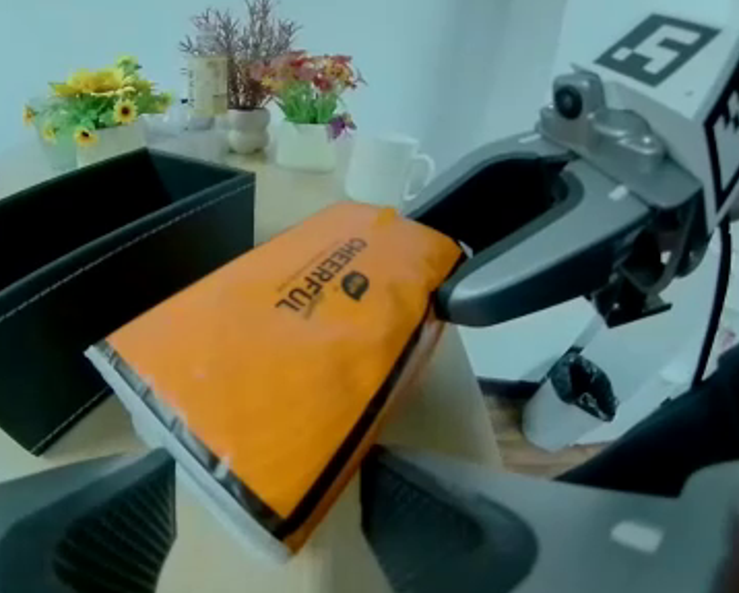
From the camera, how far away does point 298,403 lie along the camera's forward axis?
79mm

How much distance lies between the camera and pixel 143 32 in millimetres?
562

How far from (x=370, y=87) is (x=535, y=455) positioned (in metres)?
1.404

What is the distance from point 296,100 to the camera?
0.417 meters

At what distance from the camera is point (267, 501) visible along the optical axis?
61mm

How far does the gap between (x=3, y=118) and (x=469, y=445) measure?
1.638 metres

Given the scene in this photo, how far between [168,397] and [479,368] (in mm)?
1287

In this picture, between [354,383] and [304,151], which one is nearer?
[354,383]

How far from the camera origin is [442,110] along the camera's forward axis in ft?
2.684

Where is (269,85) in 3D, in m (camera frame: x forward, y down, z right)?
(0.386, -0.309, -0.126)

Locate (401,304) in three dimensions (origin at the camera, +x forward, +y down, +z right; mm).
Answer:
(118, 3, 12)

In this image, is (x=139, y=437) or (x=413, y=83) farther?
(x=413, y=83)

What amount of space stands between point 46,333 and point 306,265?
12.0cm

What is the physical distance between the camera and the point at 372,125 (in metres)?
0.828

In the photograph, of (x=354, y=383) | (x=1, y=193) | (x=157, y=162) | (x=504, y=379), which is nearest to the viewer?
(x=354, y=383)

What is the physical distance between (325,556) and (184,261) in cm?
17.6

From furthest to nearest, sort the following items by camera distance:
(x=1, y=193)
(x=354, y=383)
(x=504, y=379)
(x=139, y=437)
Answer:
1. (x=504, y=379)
2. (x=1, y=193)
3. (x=139, y=437)
4. (x=354, y=383)

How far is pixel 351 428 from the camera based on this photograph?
8.1 centimetres

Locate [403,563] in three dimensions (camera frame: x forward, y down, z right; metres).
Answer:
(0.072, 0.072, 0.014)

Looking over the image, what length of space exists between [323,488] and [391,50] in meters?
0.944

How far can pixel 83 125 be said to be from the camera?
276 millimetres

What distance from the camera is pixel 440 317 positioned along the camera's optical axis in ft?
0.466

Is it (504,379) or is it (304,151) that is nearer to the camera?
(304,151)
